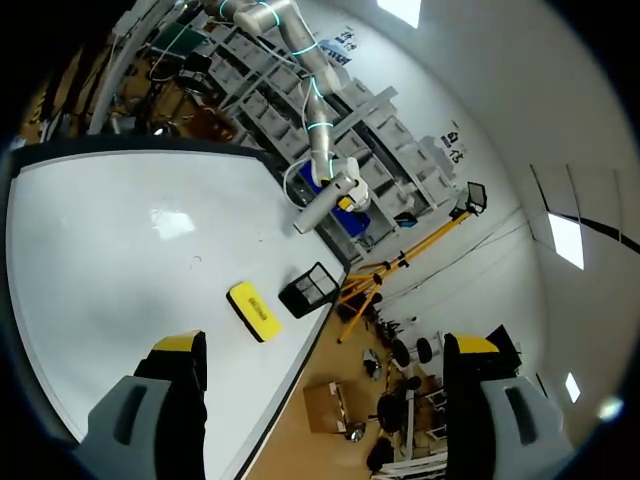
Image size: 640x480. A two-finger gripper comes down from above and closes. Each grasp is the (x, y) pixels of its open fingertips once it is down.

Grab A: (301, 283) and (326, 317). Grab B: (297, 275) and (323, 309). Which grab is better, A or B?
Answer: B

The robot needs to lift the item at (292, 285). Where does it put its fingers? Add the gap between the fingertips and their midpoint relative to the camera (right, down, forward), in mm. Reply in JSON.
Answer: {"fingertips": [[298, 275], [325, 306]], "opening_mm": 90, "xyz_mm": [-28, 99, 438]}

